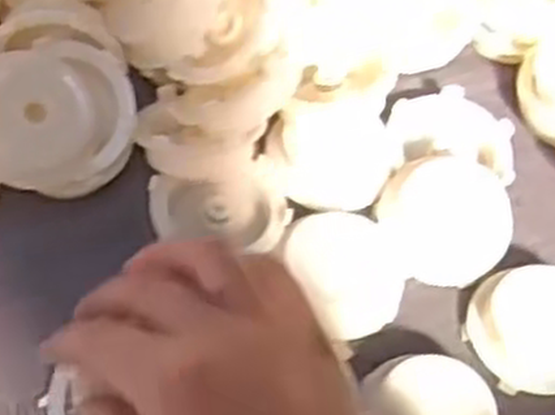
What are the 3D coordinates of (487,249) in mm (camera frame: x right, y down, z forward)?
(87, 18, 416)

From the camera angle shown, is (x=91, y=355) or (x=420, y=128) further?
(x=420, y=128)

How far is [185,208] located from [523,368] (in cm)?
15.0

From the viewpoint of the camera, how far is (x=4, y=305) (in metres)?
0.37

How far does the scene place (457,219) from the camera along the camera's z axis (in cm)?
41.8

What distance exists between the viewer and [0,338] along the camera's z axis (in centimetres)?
36.6

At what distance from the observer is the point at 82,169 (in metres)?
0.39

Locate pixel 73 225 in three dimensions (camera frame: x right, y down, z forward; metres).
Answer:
(-0.083, 0.007, 0.395)

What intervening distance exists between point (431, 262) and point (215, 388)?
16.5cm

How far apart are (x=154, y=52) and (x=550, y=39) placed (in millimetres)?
177

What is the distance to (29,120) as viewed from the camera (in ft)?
1.24

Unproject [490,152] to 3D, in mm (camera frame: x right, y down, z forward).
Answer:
(92, -23, 438)

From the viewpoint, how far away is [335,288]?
0.39m

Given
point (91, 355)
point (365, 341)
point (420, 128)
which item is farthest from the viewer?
point (420, 128)

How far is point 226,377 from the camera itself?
271 millimetres

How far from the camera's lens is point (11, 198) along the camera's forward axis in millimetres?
394

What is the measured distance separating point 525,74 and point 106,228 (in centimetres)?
20.2

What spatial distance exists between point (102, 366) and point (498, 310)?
0.17 metres

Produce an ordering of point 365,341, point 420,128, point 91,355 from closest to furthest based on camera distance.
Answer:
point 91,355 → point 365,341 → point 420,128

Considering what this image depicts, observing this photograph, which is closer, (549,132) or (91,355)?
(91,355)

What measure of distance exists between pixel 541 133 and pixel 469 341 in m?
0.11

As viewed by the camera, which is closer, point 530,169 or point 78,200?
point 78,200

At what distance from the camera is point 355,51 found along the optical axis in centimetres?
43.5
